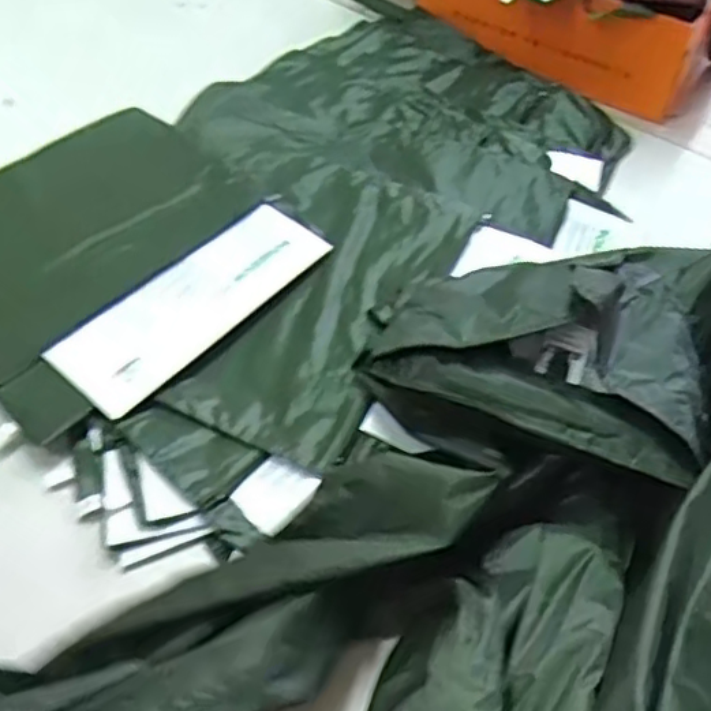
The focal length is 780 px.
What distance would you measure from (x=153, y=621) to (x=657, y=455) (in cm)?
29.9

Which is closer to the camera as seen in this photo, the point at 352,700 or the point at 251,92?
the point at 352,700

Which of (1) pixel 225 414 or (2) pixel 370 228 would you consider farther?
(2) pixel 370 228

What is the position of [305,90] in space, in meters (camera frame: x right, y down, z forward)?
(-0.051, -0.270, 0.779)

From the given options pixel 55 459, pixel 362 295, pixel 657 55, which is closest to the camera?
pixel 55 459

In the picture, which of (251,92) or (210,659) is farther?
(251,92)

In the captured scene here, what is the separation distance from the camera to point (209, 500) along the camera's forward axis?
52.9cm

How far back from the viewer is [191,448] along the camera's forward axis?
544 mm

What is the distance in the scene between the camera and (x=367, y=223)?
64.6 cm

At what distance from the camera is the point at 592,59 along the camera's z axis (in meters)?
0.79

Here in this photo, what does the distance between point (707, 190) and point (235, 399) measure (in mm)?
552

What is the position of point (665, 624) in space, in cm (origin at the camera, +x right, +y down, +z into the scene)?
(15.1, 13.0, 37.8)

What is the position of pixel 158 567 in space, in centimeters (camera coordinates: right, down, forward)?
(-12.3, 13.3, 51.7)

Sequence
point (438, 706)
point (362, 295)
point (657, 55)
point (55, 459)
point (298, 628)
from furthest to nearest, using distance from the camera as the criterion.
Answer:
point (657, 55) > point (362, 295) > point (55, 459) > point (298, 628) > point (438, 706)

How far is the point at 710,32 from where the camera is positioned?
81.4 cm

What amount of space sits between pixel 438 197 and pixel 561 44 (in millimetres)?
264

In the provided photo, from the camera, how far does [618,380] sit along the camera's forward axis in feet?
1.49

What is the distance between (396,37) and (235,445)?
1.728ft

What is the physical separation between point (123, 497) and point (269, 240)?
235 mm

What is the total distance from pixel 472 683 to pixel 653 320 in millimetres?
245

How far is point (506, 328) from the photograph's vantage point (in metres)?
0.47

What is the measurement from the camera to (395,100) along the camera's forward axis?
77.1 centimetres

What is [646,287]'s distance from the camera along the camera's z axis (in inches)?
20.06
